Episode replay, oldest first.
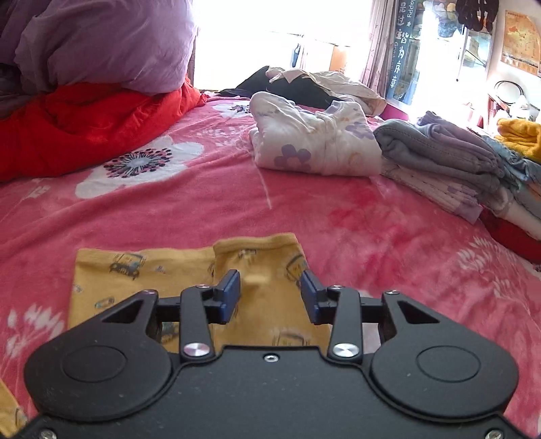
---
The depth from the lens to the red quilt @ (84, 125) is 31.0 cm.
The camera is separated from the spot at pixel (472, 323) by 18.9 cm.
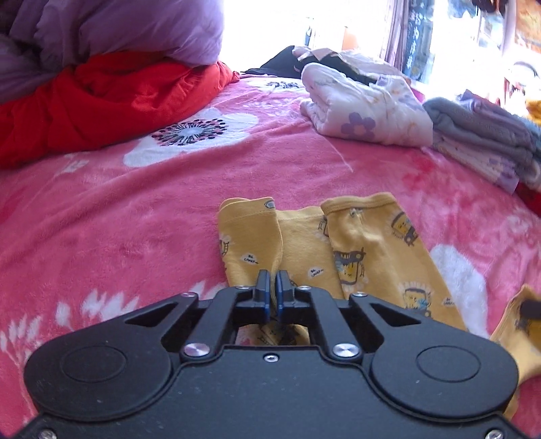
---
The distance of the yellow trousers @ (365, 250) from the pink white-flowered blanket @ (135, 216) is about 18.9 cm.
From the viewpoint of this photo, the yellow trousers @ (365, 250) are 17.3 cm away.
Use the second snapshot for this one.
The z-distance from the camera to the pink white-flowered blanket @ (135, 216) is 19.5 cm.
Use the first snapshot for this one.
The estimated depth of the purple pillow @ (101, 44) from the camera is 25.5 cm.
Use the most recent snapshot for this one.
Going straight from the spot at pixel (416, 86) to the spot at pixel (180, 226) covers 208.0 cm.
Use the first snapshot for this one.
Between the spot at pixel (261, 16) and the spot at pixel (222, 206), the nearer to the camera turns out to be the spot at pixel (222, 206).
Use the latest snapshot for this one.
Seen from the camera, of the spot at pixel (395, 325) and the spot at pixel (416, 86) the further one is the spot at pixel (416, 86).
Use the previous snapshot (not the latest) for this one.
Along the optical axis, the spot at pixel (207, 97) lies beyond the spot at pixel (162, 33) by 41.4 cm.
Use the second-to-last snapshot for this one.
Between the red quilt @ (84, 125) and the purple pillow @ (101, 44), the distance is 13.9 cm.
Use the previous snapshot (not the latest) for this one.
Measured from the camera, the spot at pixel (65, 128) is 29.2 cm away.
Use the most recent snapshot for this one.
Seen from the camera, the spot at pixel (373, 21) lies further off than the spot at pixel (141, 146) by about 121.8 cm.
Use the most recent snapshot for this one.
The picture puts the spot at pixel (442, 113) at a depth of 34.9 cm.
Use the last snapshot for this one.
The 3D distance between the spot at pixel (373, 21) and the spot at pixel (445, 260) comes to 228.2 cm.
